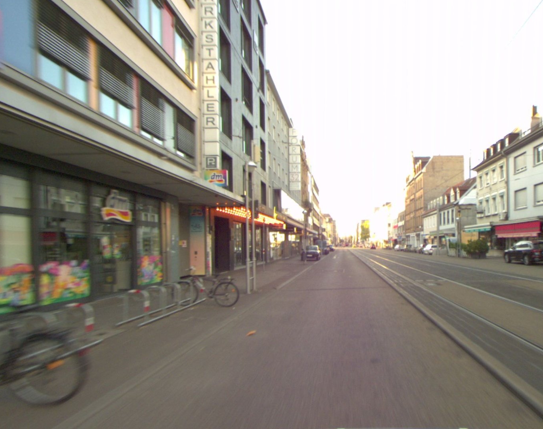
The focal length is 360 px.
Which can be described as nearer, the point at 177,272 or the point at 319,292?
the point at 319,292

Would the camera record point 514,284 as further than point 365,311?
Yes

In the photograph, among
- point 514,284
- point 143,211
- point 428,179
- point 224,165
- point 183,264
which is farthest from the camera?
point 428,179

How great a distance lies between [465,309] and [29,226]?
9645 mm

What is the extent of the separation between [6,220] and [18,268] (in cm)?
101

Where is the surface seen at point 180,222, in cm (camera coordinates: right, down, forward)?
(-386, 44, 1753)

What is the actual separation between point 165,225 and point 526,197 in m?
30.7

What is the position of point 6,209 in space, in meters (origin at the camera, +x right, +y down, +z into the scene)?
(-5.07, -0.03, 8.40)

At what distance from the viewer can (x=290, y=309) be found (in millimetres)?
9388

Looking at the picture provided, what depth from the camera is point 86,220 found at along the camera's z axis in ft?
34.1

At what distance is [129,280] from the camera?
41.2 feet

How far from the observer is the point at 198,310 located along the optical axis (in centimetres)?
981

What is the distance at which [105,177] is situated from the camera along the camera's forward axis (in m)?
10.7

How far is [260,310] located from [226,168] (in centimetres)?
1349

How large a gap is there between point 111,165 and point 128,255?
13.8 ft

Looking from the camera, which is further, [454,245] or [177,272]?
[454,245]

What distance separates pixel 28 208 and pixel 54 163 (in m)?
1.09

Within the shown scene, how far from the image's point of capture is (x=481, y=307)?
779cm

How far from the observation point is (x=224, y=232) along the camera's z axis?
21829 millimetres

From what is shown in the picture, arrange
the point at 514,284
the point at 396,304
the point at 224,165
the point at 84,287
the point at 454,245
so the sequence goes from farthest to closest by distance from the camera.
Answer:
the point at 454,245 → the point at 224,165 → the point at 514,284 → the point at 84,287 → the point at 396,304

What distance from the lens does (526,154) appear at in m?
29.4

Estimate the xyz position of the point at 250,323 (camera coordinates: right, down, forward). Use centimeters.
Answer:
(-40, 241, 801)

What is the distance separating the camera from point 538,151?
27621 millimetres
